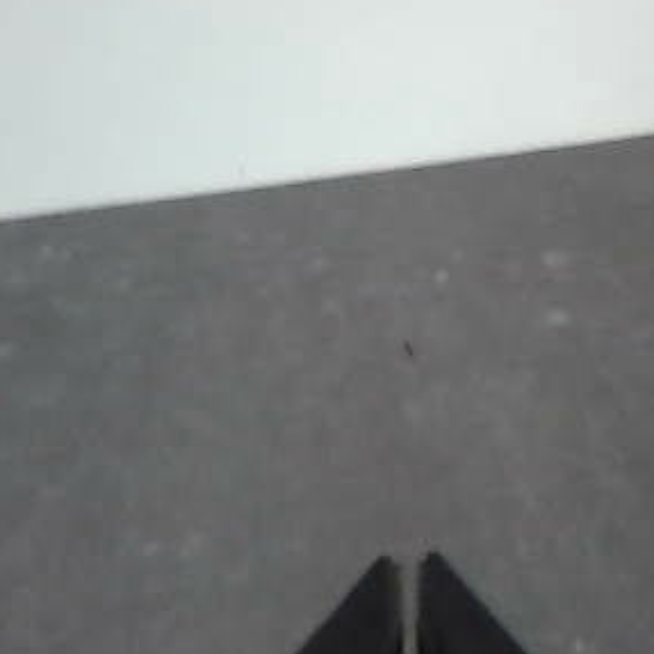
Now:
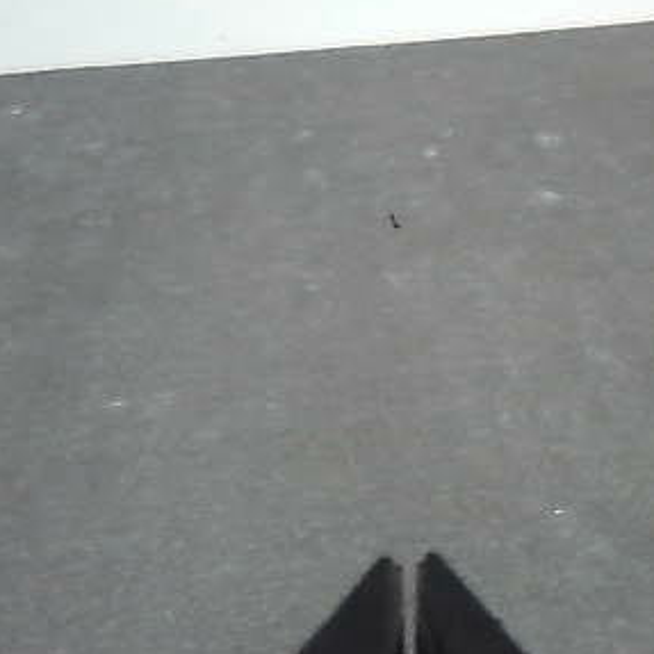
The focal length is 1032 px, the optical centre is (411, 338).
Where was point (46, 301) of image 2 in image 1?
[80, 446]
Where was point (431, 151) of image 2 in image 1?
[443, 276]
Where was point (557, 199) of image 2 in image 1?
[565, 321]
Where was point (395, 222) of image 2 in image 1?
[410, 350]
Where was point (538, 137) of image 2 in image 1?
[545, 258]
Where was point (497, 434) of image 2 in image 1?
[516, 566]
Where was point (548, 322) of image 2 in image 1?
[560, 448]
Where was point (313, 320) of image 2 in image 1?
[335, 454]
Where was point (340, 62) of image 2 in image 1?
[353, 189]
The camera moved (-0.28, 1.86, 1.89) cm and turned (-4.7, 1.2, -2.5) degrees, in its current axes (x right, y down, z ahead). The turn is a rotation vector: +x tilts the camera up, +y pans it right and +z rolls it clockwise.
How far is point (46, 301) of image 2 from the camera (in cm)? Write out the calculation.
Same point in image 1: (80, 446)
Lens distortion: small
Without the rotation = (80, 446) rotated by (4.7, -1.2, 2.5) degrees = (55, 346)
Disparity in y = 346 − 301 = 45 px
Pixels from centre = 346 − 338 = 8 px
Depth = (focal length × move down − pixels from centre × move ahead) / disparity = (1032 × 1.86 − 8 × 1.89) / 45 = (1919.52 − 15.12) / 45 = 1904.4 / 45 = 42.3 cm
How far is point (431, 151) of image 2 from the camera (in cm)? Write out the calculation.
Same point in image 1: (443, 276)
Lens distortion: small
Without the rotation = (443, 276) rotated by (4.7, -1.2, 2.5) degrees = (426, 191)
Disparity in y = 191 − 151 = 40 px
Pixels from centre = 191 − 338 = -147 px
Depth = (focal length × move down − pixels from centre × move ahead) / disparity = (1032 × 1.86 − (-147) × 1.89) / 40 = (1919.52 − (-277.83)) / 40 = 2197.35 / 40 = 54.9 cm
